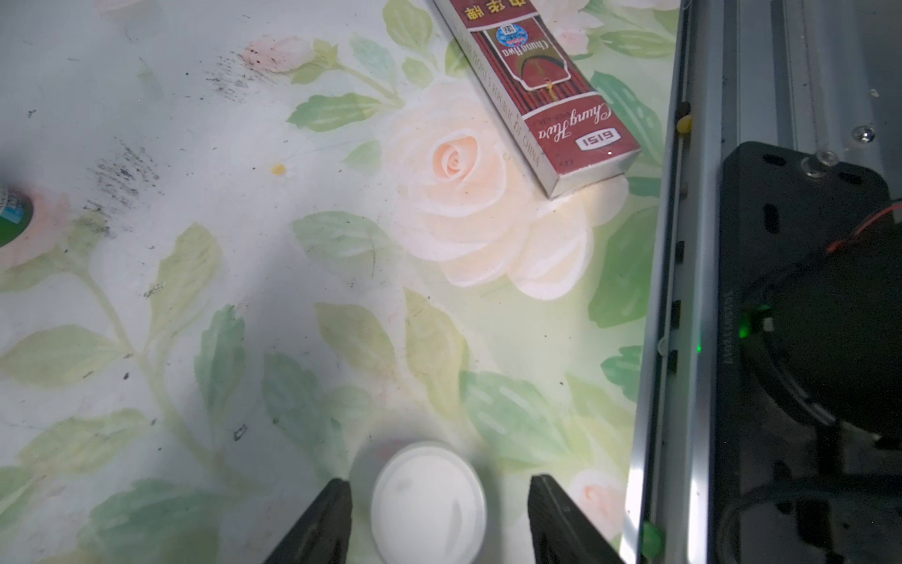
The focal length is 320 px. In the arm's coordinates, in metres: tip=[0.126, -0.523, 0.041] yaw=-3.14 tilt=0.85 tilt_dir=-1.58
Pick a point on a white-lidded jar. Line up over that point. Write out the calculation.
White-lidded jar: pixel (429, 503)
Going straight down, the gripper lands at: (440, 481)
Error right in the picture ≈ -0.004 m
Error up in the picture ≈ -0.005 m
Picture right, in the arm's axes = (cos(yaw), sin(yaw)) = (cos(-3.14), sin(-3.14)) = (-1.000, -0.002)
Picture up, in the arm's axes = (-sin(yaw), cos(yaw)) = (0.002, -1.000)
Move = error right × picture right + error up × picture up = -0.004 × (-1.000, -0.002) + (-0.005) × (0.002, -1.000) = (0.004, 0.005) m
Goal = tip + move = (0.126, -0.523) + (0.004, 0.005) = (0.130, -0.518) m
Distance to move = √(0.004² + 0.005²) = 0.006 m
Already lined up (within 0.02 m)? 0.006 < 0.02, so yes
